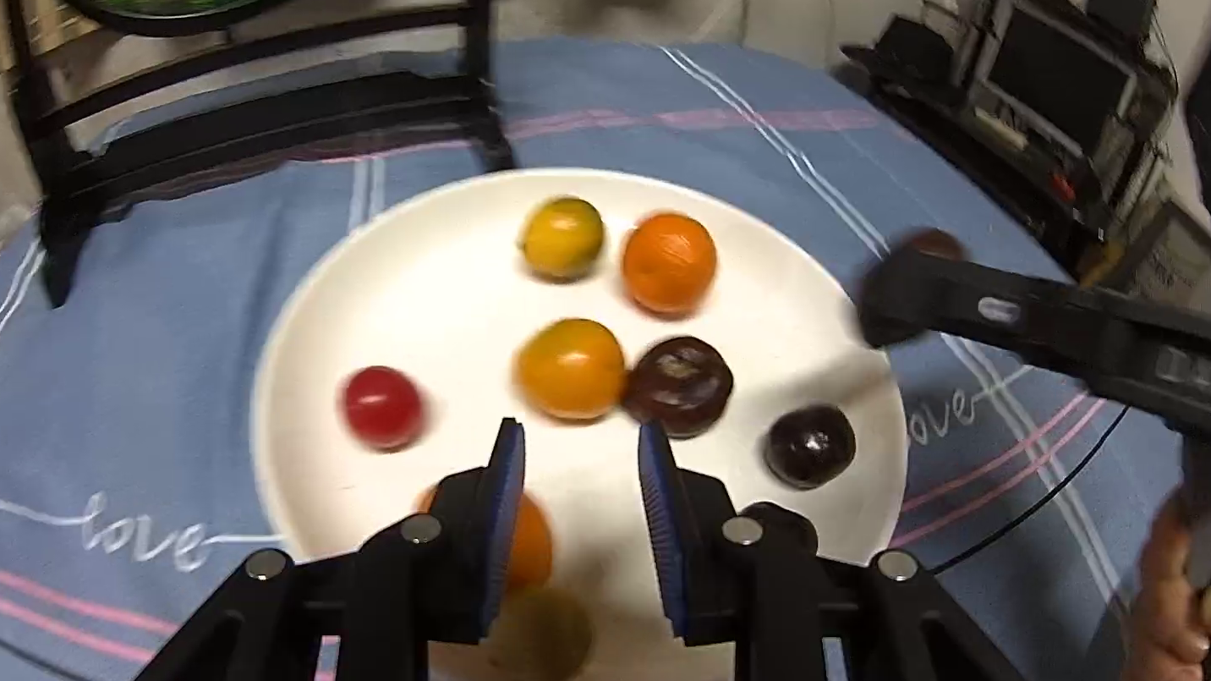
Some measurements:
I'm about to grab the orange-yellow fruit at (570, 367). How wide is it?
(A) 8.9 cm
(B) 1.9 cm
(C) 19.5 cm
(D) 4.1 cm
(D)
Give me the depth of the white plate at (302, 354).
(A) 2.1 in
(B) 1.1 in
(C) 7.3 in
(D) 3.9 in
(C)
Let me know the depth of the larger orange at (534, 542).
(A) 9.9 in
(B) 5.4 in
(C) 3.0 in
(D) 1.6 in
(B)
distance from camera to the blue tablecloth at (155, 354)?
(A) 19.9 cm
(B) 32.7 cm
(A)
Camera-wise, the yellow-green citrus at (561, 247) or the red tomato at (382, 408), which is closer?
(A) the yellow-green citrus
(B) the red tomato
(B)
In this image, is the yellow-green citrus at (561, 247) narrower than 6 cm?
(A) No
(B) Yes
(B)
